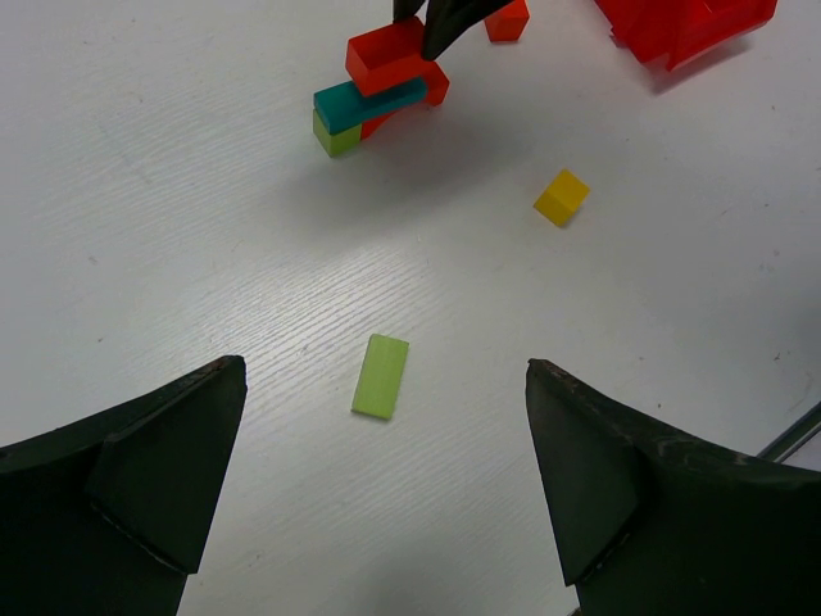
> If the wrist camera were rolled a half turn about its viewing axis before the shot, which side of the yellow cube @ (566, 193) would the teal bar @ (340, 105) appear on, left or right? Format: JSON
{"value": "right"}
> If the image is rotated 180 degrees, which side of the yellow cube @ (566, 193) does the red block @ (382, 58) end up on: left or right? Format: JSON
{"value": "right"}
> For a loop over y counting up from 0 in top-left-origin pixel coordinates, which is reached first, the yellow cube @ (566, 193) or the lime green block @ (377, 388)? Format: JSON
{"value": "the yellow cube"}
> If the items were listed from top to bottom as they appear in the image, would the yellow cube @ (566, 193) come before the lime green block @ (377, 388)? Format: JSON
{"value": "yes"}
